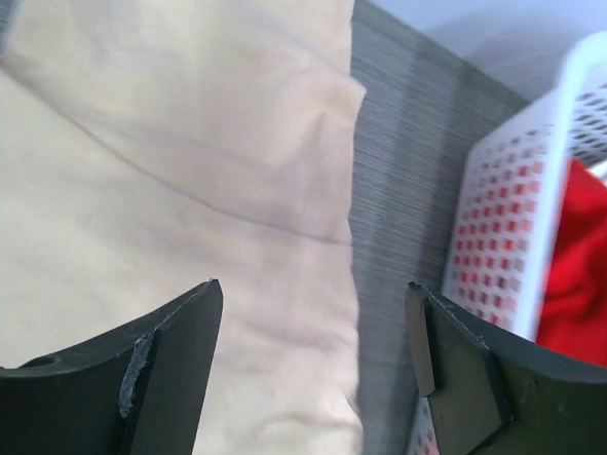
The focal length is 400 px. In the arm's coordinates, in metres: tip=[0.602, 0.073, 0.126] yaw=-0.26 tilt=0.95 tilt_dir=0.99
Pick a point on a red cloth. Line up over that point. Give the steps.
Red cloth: at (595, 318)
Where the gripper would land: (249, 276)
Gap right in the picture ≈ 0.163 m
Gap up in the picture ≈ -0.019 m
Picture right, in the arm's axes = (cos(yaw), sin(yaw)) = (cos(-0.26), sin(-0.26)) = (0.966, -0.257)
Picture up, in the arm's axes = (-sin(yaw), cos(yaw)) = (0.257, 0.966)
Move = gap right * picture right + gap up * picture up = 0.163 * (0.966, -0.257) + (-0.019) * (0.257, 0.966) = (0.153, -0.060) m
Goal = tip + move = (0.602, 0.073) + (0.153, -0.060) = (0.755, 0.013) m
Length of the move = sqrt(0.153^2 + (-0.060)^2) = 0.164 m
Lined up before the move (within 0.02 m)? 0.164 >= 0.02, so no
